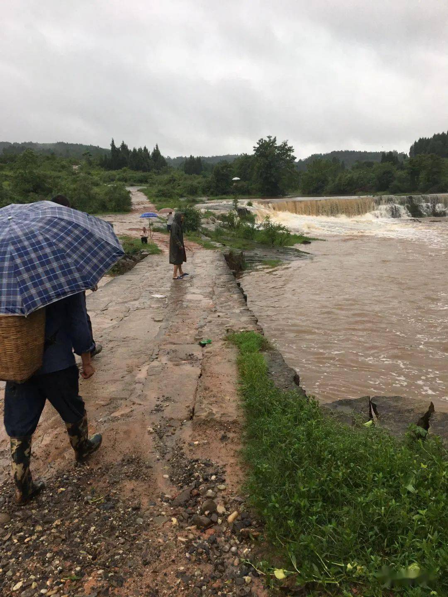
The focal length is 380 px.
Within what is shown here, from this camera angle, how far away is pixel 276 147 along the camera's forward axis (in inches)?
1650

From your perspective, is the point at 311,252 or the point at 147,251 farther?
the point at 311,252

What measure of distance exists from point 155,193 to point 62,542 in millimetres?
36998

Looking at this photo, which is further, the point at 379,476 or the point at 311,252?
the point at 311,252

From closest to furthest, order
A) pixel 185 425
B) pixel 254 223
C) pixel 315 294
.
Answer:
1. pixel 185 425
2. pixel 315 294
3. pixel 254 223

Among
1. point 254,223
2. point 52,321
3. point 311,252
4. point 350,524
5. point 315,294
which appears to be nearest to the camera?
point 350,524

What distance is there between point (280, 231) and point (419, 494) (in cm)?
1707

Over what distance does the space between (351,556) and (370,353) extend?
4517 mm

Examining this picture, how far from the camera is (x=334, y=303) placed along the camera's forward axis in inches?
341

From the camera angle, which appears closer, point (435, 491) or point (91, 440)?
point (435, 491)

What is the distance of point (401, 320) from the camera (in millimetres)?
7492

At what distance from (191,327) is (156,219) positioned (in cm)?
1697

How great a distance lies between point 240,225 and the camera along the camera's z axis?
720 inches

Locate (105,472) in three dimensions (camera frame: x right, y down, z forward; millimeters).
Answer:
(-795, 1167, 2568)

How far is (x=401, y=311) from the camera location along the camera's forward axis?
8.09 metres

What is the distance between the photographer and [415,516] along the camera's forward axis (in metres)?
1.83

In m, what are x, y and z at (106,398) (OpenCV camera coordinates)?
(-1.08, 0.93, 3.55)

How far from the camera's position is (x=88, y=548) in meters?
1.99

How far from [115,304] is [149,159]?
67767mm

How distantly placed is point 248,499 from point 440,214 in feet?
112

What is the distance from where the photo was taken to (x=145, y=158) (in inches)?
2655

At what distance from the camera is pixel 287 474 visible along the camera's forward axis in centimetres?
228

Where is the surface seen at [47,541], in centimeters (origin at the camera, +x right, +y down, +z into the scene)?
(-94, 129, 204)
